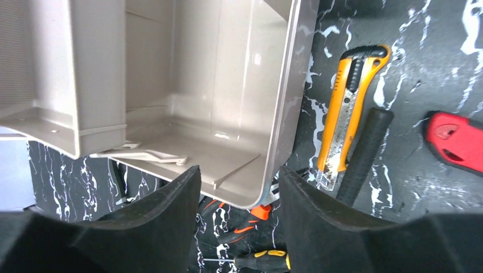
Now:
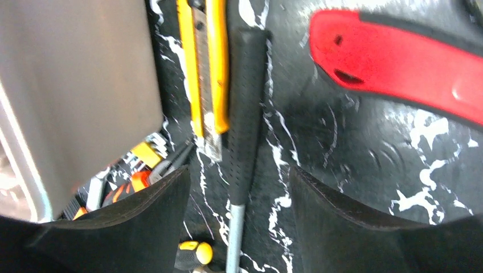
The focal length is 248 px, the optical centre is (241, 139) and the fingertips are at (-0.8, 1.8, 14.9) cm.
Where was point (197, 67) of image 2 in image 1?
[335, 125]
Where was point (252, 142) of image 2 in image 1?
[361, 182]
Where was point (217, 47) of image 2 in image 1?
[356, 116]
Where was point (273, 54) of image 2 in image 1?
[391, 128]
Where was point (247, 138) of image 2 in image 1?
[360, 179]
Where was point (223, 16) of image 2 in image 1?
[362, 98]
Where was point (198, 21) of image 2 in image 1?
[346, 97]
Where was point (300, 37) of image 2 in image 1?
[415, 121]
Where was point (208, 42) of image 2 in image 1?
[351, 112]
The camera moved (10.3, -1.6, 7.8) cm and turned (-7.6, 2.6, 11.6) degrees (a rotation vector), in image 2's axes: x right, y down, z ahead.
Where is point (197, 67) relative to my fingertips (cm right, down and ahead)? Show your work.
In image 1: (335, 125)
Lens distortion: small
Without the rotation = (335, 125) rotated by (7.6, -2.6, -11.6) degrees = (316, 75)
Parallax in x = 316 − 197 = 119 px
Pixels from centre = 316 − 241 = 75 px
Depth = (focal length × move right − pixels from centre × move ahead) / parallax = (248 × 10.3 − 75 × 7.8) / 119 = (2554.4 − 585) / 119 = 1969.4 / 119 = 16.5 cm
Right of the camera = (x − centre x) × depth / focal length = (197 − 241) × 16.5 / 248 = -2.9 cm
Down from the camera = (y − centre y) × depth / focal length = (67 − 139) × 16.5 / 248 = -4.8 cm
From the fingertips = (right, down, depth) − fingertips = (-2.9, -4.8, 16.5) − (-0.8, 1.8, 14.9) = (-2.1, -6.6, 1.6) cm
Would the fingertips close on that exact spot? no
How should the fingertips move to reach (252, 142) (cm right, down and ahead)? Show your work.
In image 1: (361, 182)
Lens distortion: small
Without the rotation = (361, 182) rotated by (7.6, -2.6, -11.6) degrees = (349, 125)
Parallax in x = 349 − 252 = 97 px
Pixels from centre = 349 − 241 = 108 px
Depth = (focal length × move right − pixels from centre × move ahead) / parallax = (248 × 10.3 − 108 × 7.8) / 97 = (2554.4 − 842.4) / 97 = 1712 / 97 = 17.6 cm
Right of the camera = (x − centre x) × depth / focal length = (252 − 241) × 17.6 / 248 = 0.8 cm
Down from the camera = (y − centre y) × depth / focal length = (142 − 139) × 17.6 / 248 = 0.2 cm
From the fingertips = (right, down, depth) − fingertips = (0.8, 0.2, 17.6) − (-0.8, 1.8, 14.9) = (1.6, -1.6, 2.7) cm
Would the fingertips close on that exact spot? no
